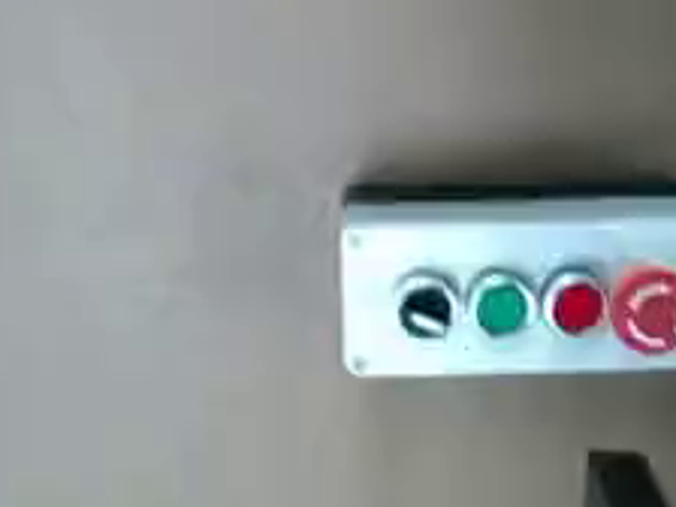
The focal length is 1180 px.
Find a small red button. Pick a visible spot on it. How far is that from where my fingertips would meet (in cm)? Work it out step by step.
Where the fingertips would meet: pixel (290, 481), depth ≈ 15.6 cm
Small red button: pixel (659, 303), depth ≈ 50.5 cm
Forward = object depth − fingertip depth = 50.5 − 15.6 = 34.9 cm
Right of the fingertips ≈ 14.1 cm
Down from the fingertips ≈ 3.7 cm
Distance = √(forward² + right² + down²) = √(34.9² + 14.1² + 3.7²) = 37.8 cm
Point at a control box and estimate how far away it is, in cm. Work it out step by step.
Position in the image: (457, 282)
Edges: (534, 194), (534, 372)
Size in the image = 372 − 194 = 178 px
Physical size ≈ 8.0 cm
Depth = focal length × physical size / size in the image = 1180 × 8.0 / 178 = 53.0 cm
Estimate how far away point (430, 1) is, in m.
0.561
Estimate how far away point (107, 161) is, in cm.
57.6
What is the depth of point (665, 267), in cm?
51.9
